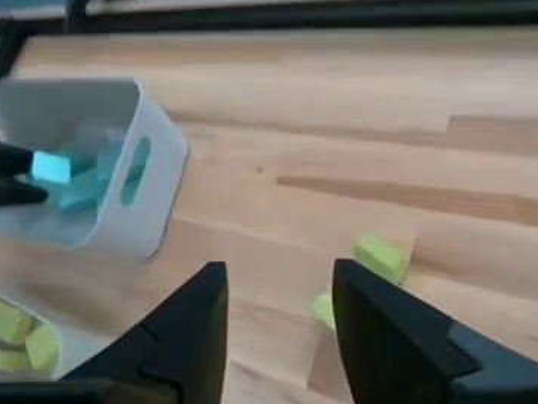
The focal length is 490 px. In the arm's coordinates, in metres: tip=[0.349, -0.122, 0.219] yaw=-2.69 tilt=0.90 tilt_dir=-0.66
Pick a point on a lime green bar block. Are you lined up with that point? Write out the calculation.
Lime green bar block: at (5, 322)
Spot straight below the gripper: (443, 364)
Gap right in the image ≈ -0.356 m
Gap up in the image ≈ 0.047 m
Image right, in the arm's axes = (cos(yaw), sin(yaw)) = (cos(-2.69), sin(-2.69)) = (-0.900, -0.436)
Image up, in the arm's axes = (-sin(yaw), cos(yaw)) = (0.436, -0.900)
Move = gap right × image right + gap up × image up = -0.356 × (-0.900, -0.436) + 0.047 × (0.436, -0.900) = (0.341, 0.113) m
New position = tip + move = (0.349, -0.122) + (0.341, 0.113) = (0.690, -0.009) m
Length of the move = √(0.341² + 0.113²) = 0.359 m
Lined up (within 0.02 m)? 0.359 ≥ 0.02, so no
